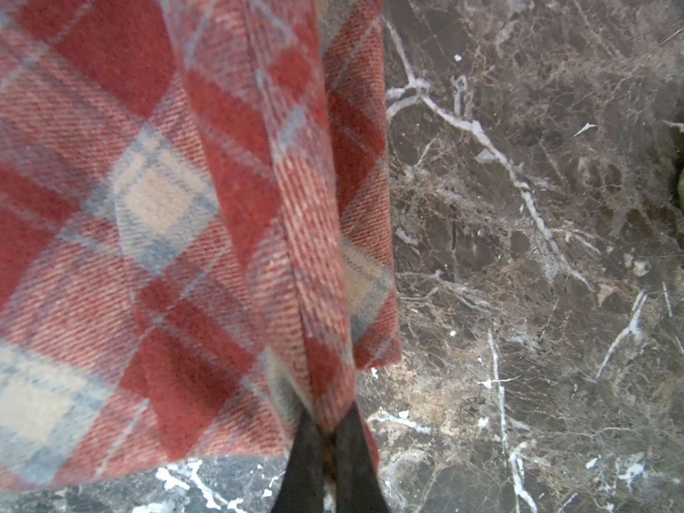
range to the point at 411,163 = 170 mm
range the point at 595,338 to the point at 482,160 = 157 mm
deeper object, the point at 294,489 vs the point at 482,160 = the point at 482,160
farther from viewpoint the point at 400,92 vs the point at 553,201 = the point at 553,201
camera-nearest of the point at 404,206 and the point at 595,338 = the point at 404,206
